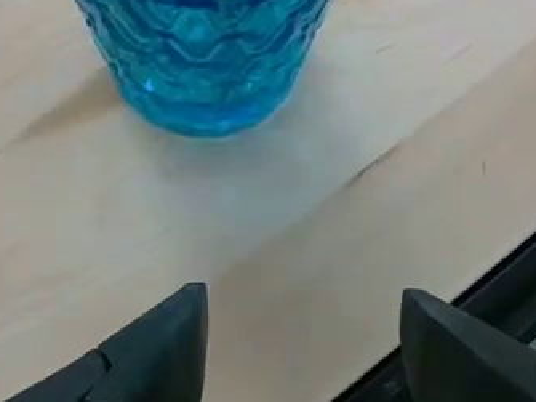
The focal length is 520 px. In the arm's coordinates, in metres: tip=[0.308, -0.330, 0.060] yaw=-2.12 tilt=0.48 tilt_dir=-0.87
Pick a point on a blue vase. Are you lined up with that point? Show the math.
Blue vase: at (202, 12)
Going straight down, the gripper lands at: (268, 302)
Error right in the picture: about -0.024 m
Error up in the picture: about 0.054 m
Picture right, in the arm's axes = (cos(yaw), sin(yaw)) = (cos(-2.12), sin(-2.12)) = (-0.522, -0.853)
Picture up, in the arm's axes = (-sin(yaw), cos(yaw)) = (0.853, -0.522)
Move = error right * picture right + error up * picture up = -0.024 * (-0.522, -0.853) + 0.054 * (0.853, -0.522) = (0.059, -0.008) m
Goal = tip + move = (0.308, -0.330) + (0.059, -0.008) = (0.367, -0.338) m
Distance to move = sqrt(0.059^2 + (-0.008)^2) = 0.060 m
Lined up (within 0.02 m)? 0.060 >= 0.02, so no
